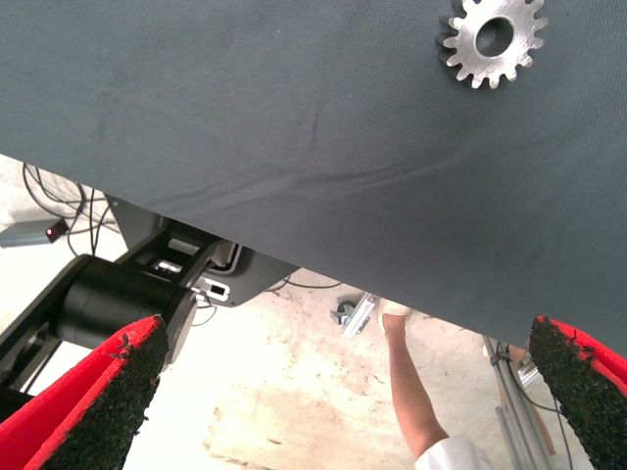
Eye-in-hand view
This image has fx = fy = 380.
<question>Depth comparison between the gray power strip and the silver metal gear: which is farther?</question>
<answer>The gray power strip lies farther out.</answer>
